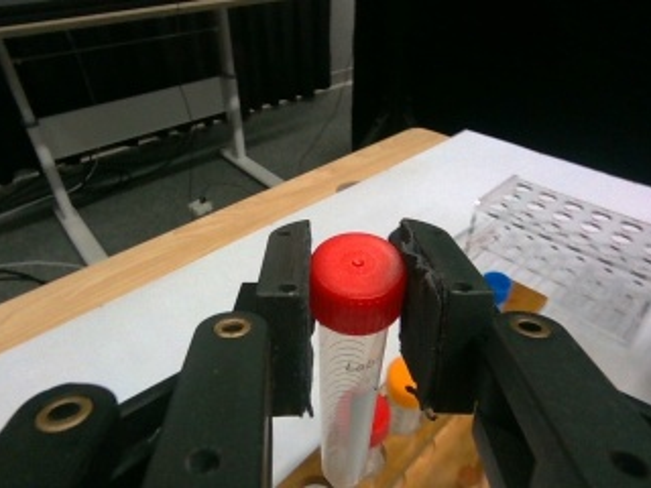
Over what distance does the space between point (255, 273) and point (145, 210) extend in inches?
55.97

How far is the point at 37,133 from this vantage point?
1408 millimetres

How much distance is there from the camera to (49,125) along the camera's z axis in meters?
1.474

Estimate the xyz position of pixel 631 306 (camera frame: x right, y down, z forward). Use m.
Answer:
(0.238, 0.048, 0.347)

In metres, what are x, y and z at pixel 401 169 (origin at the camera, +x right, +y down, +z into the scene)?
(0.106, -0.104, 0.620)

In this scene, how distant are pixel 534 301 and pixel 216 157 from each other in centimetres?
194.9

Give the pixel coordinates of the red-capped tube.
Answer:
[354,344]

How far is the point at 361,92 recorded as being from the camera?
162.0 cm

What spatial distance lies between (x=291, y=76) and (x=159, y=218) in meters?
1.335

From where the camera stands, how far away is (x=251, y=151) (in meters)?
2.107

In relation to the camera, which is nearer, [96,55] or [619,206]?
[619,206]

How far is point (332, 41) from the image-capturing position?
8.762ft

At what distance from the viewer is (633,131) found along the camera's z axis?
943 millimetres

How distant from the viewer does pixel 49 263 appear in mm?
1419

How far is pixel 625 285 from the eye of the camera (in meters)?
0.343

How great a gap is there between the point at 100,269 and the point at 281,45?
2.243m

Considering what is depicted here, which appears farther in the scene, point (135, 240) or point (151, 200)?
point (151, 200)

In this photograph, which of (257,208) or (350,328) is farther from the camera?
(257,208)
